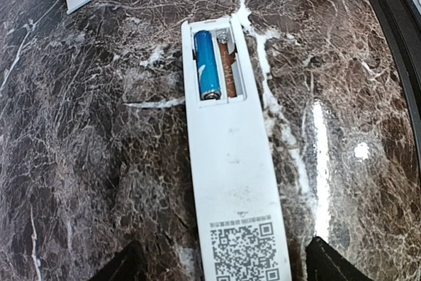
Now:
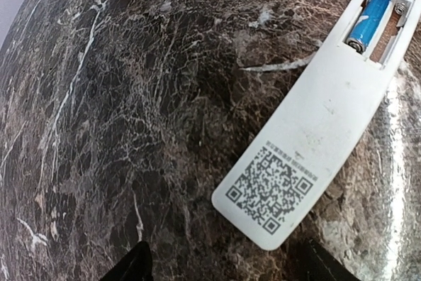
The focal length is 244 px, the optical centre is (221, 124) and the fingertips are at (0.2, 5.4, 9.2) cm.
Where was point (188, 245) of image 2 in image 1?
[69, 257]
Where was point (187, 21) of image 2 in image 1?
[92, 54]
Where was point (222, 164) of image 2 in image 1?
[98, 188]
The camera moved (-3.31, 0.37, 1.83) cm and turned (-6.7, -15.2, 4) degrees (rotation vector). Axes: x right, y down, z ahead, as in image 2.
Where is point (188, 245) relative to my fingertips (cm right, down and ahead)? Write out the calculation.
Same point in image 1: (69, 257)
Lens distortion: too large to triangulate
Depth ≈ 11.6 cm
Right of the camera ≈ -1.7 cm
Down from the camera ≈ 6.3 cm
Offset = (right, down, depth) − fingertips = (-1.7, 6.3, 11.6) − (0.2, 5.4, 9.2) = (-1.9, 0.9, 2.4) cm
Between the fingers? no
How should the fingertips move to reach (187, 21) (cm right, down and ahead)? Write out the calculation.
Same point in image 1: (92, 54)
Lens distortion: too large to triangulate
Depth ≈ 15.7 cm
Right of the camera ≈ -2.3 cm
Down from the camera ≈ -7.1 cm
Offset = (right, down, depth) − fingertips = (-2.3, -7.1, 15.7) − (0.2, 5.4, 9.2) = (-2.5, -12.5, 6.5) cm
Between the fingers? no
